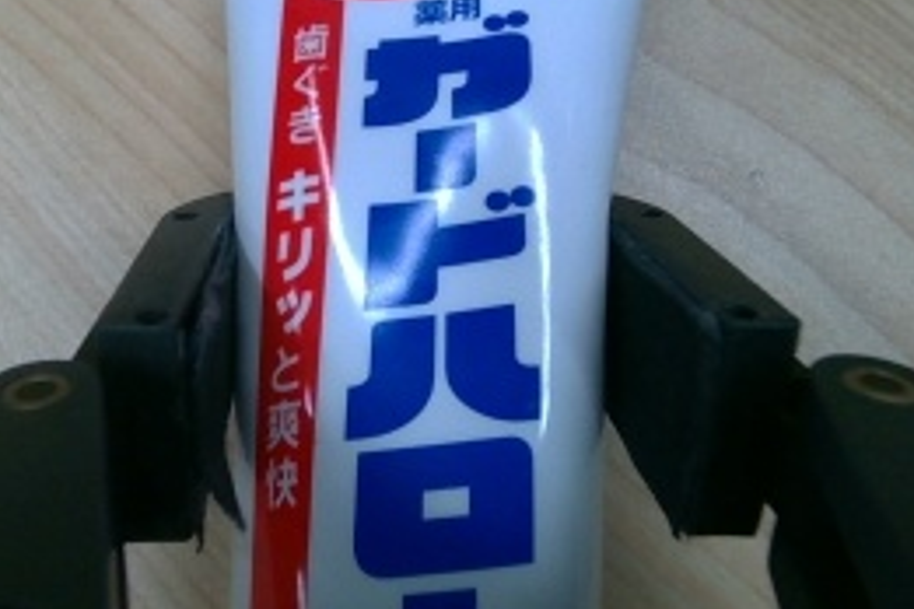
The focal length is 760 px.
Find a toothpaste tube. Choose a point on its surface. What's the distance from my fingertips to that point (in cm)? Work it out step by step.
Where the fingertips would meet: pixel (405, 240), depth ~ 11.2 cm
Toothpaste tube: pixel (435, 5), depth ~ 8.0 cm
Ahead = object depth - fingertip depth = 8.0 - 11.2 = -3.2 cm
Right of the fingertips ~ 0.1 cm
Down from the fingertips ~ -2.7 cm
Straight-line distance = sqrt(ahead**2 + right**2 + down**2) = sqrt((-3.2)**2 + 0.1**2 + (-2.7)**2) = 4.2 cm
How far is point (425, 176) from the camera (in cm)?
7.8
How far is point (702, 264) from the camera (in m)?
0.07
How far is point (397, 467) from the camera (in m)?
0.07
